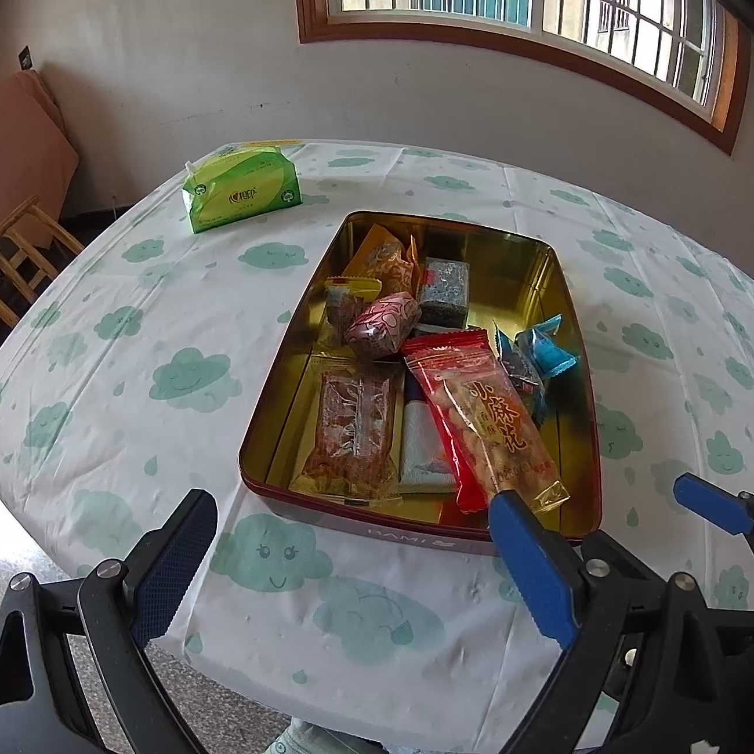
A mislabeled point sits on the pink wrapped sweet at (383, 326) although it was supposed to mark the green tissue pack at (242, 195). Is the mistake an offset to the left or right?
right
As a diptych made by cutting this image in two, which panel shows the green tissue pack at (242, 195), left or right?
left
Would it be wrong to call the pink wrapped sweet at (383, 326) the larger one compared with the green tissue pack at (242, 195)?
yes
